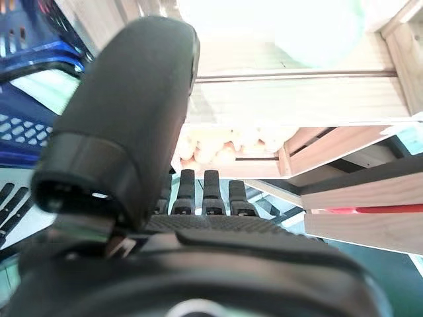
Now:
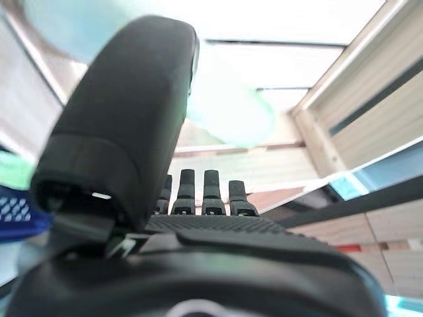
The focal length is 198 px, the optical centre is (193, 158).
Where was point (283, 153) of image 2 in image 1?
[364, 80]
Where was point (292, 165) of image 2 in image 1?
[375, 95]
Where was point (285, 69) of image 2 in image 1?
out of view
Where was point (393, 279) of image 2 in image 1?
out of view
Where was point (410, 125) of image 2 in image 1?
out of view
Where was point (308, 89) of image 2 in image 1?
out of view
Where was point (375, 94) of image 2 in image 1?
out of view
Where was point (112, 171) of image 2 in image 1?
on the gripper
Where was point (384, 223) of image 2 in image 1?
out of view
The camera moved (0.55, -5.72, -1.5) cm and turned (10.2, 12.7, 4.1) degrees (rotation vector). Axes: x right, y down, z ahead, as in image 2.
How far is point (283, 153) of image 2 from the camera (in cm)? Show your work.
Same point in image 1: (364, 80)
Lens distortion: small
With the camera's turn undone = (364, 80) rotated by (-10.2, -12.7, -4.1) degrees = (289, 118)
Shift in y = 118 - 153 = -35 px
Pixels from centre = 118 - 158 = -40 px
Depth = (focal length × move down - pixels from centre × move ahead) / shift = (198 × (-5.72) - (-40) × (-1.5)) / (-35) = (-1132.56 - 60) / (-35) = -1192.56 / (-35) = 34.1 cm
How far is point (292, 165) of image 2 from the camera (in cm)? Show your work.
Same point in image 1: (375, 95)
Lens distortion: small
With the camera's turn undone = (375, 95) rotated by (-10.2, -12.7, -4.1) degrees = (299, 129)
Shift in y = 129 - 165 = -36 px
Pixels from centre = 129 - 158 = -29 px
Depth = (focal length × move down - pixels from centre × move ahead) / shift = (198 × (-5.72) - (-29) × (-1.5)) / (-36) = (-1132.56 - 43.5) / (-36) = -1176.06 / (-36) = 32.7 cm
